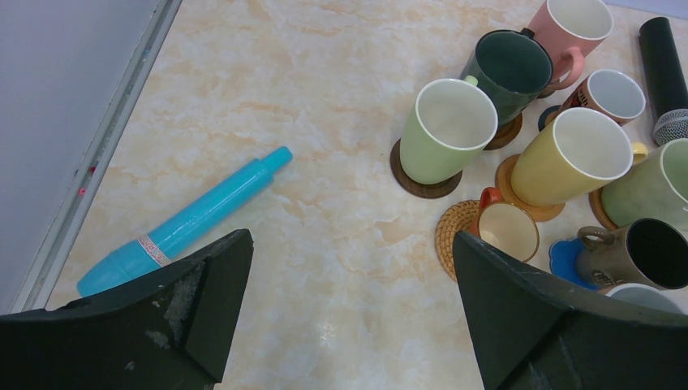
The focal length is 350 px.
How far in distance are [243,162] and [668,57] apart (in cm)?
62.4

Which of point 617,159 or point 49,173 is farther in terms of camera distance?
point 49,173

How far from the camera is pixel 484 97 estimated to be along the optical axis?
1.121ft

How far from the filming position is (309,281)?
1.191ft

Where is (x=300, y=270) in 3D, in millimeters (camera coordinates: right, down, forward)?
(-51, 79, 366)

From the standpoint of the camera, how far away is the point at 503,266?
10.1 cm

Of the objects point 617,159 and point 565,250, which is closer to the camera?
point 617,159

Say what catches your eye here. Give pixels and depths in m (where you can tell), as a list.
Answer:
- yellow cup (572, 154)
- dark green cup (511, 69): 0.420 m
- dark brown cup (637, 252)
- teal pen (191, 219): 0.341 m
- dark brown coaster (403, 179): 0.412 m
- pale green cup (446, 134)

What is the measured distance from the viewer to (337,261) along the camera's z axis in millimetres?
374

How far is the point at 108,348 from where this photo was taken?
64mm

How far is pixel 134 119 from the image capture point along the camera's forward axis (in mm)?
410

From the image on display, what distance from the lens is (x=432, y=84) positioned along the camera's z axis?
0.34 m

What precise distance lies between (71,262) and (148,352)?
0.36 m

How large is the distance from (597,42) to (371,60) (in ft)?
0.88

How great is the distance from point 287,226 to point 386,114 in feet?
0.63

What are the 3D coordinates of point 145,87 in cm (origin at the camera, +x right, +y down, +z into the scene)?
(-25.2, -13.3, 42.9)

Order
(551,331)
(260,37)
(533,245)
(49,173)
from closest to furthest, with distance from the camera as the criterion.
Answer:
(551,331) < (533,245) < (49,173) < (260,37)

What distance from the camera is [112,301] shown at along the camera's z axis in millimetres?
75
